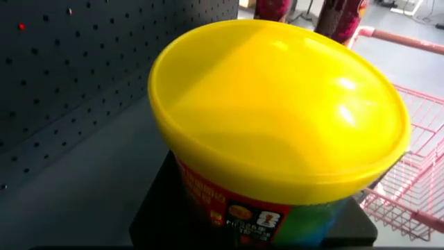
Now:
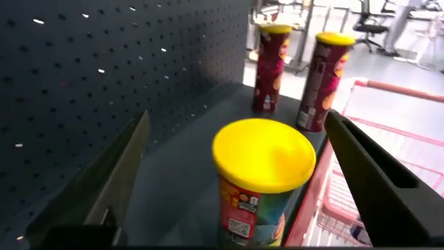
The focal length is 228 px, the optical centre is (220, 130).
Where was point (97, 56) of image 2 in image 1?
out of view
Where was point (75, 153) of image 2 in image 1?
[13, 112]
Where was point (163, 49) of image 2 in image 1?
out of view
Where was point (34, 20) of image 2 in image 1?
out of view
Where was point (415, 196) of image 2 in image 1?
on the gripper
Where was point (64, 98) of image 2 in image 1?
out of view
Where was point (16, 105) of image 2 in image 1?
out of view
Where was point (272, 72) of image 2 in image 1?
[276, 11]
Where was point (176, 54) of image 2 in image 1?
out of view
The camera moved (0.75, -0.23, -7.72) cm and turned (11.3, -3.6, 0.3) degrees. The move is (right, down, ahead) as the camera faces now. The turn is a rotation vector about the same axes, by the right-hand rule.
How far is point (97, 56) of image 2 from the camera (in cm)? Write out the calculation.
In image 1: out of view, so can't triangulate
Depth by eye ≈ 32.0 cm
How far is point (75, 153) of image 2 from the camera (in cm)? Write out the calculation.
In image 1: (13, 112)
Lens distortion: small
Corrected for the turn = (13, 112) rotated by (-11.3, 3.6, -0.3) degrees = (37, 158)
Parallax in x = 37 - 75 = -38 px
Pixels from centre = 37 - 220 = -183 px
Depth = (focal length · move right - pixels from centre · move ahead) / parallax = (228 · 0.75 - (-183) · (-7.72)) / (-38) = (171 - 1412.76) / (-38) = -1241.76 / (-38) = 32.7 cm
